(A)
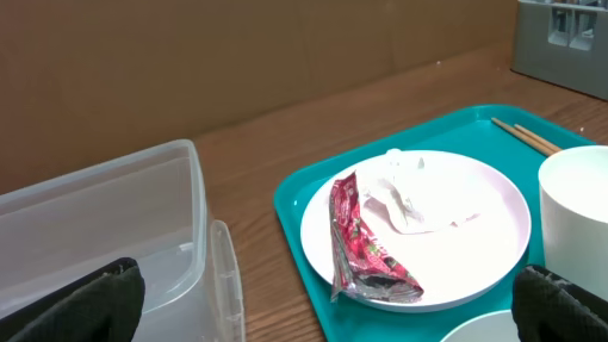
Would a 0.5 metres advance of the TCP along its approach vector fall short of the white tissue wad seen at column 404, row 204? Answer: Nope.
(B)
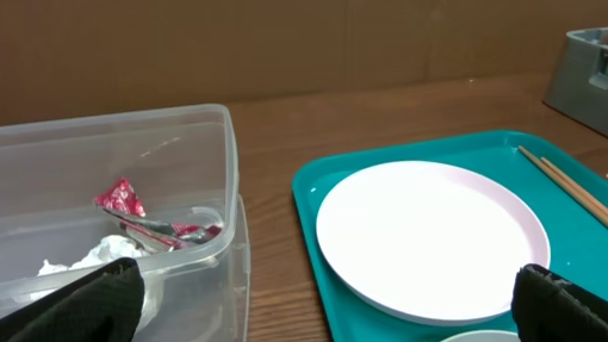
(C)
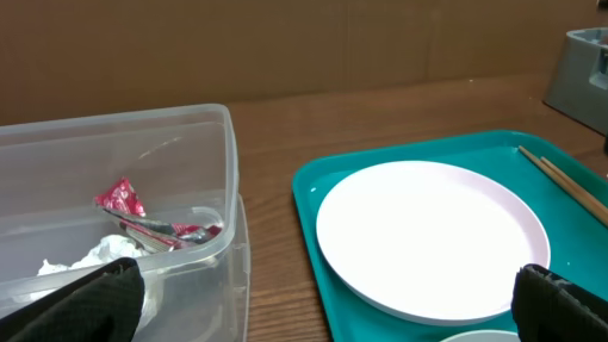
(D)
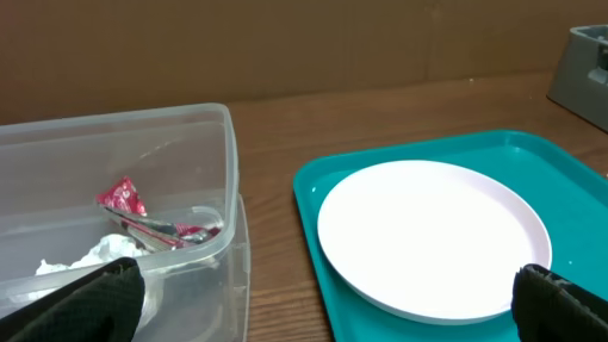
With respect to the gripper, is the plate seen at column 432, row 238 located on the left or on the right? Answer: Right.
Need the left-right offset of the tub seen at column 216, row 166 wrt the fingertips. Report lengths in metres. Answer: Left by 0.106 metres.
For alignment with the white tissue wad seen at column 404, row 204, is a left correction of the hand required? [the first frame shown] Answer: Nope.
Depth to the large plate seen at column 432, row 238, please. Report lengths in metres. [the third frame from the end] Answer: 0.333 metres.
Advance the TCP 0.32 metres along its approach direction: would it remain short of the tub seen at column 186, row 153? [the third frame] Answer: Nope.
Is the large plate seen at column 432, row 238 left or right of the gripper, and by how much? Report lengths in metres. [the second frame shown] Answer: Right by 0.088 metres.
